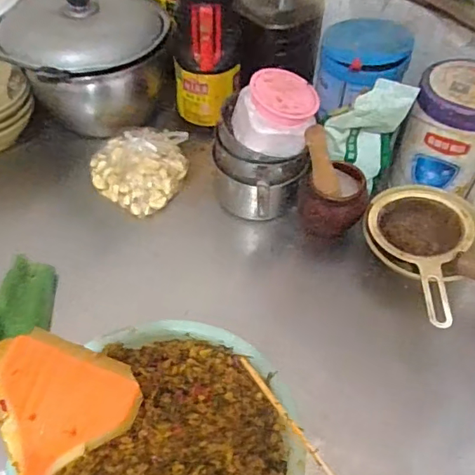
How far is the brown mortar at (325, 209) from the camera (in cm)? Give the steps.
Edges: (334, 162), (333, 239)
True span ≈ 11.1 cm
Span in pixels = √((334 − 333)² + (239 − 162)²) = 77 px
Focal length ≈ 490 px
Distance from the camera = focal length × true span ÷ span in pixels = 490 × 11.1 ÷ 77 = 70.6 cm
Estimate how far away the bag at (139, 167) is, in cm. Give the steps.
Edges: (89, 173), (187, 173)
True span ≈ 15.8 cm
Span in pixels = 187 − 89 = 98 px
Distance from the camera = focal length × true span ÷ span in pixels = 490 × 15.8 ÷ 98 = 79.0 cm
